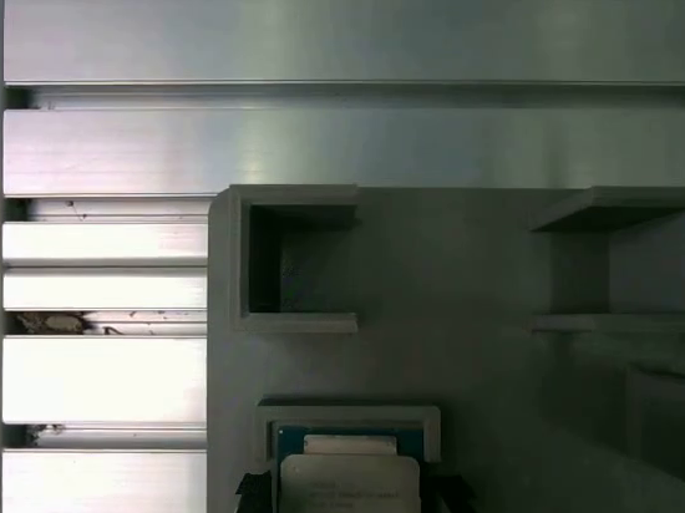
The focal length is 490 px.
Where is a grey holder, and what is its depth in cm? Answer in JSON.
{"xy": [634, 250], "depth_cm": 15.1}
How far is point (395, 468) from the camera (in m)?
0.14
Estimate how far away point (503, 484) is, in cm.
16.4
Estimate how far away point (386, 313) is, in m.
0.16
